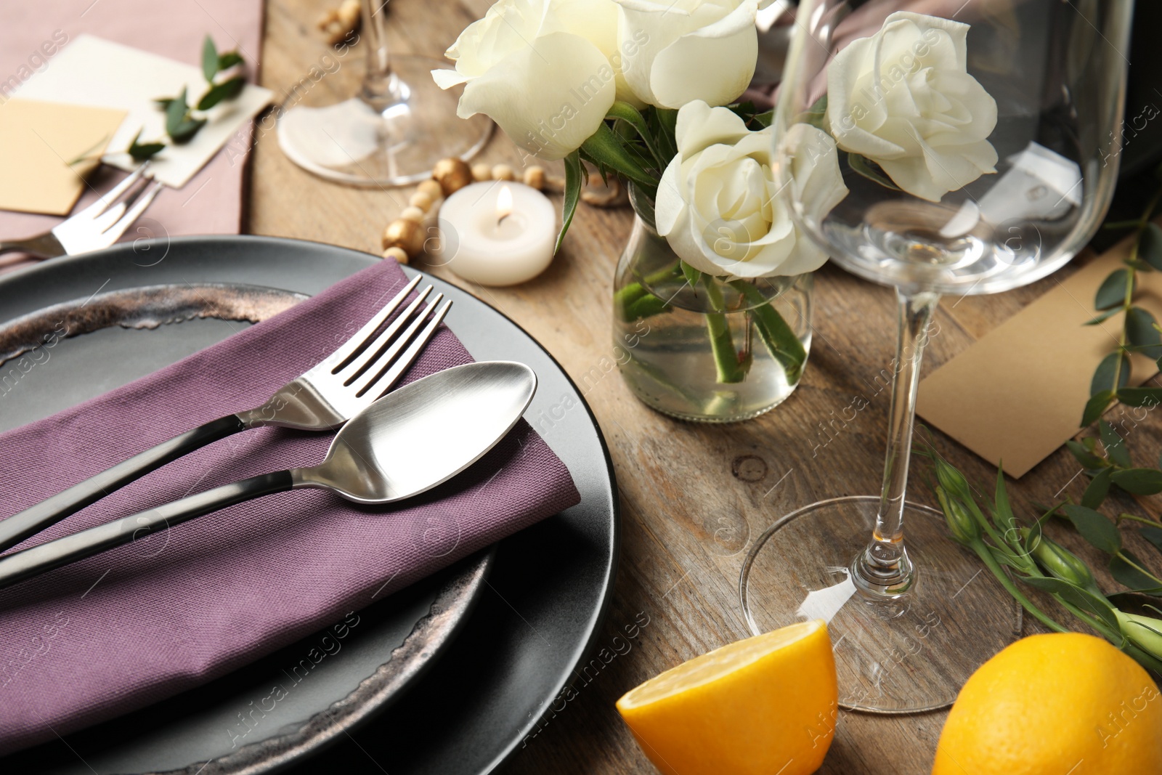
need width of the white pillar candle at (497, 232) around 45 millimetres
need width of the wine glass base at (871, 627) around 84 millimetres
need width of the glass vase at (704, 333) around 72 millimetres
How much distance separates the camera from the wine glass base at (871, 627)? around 442 millimetres
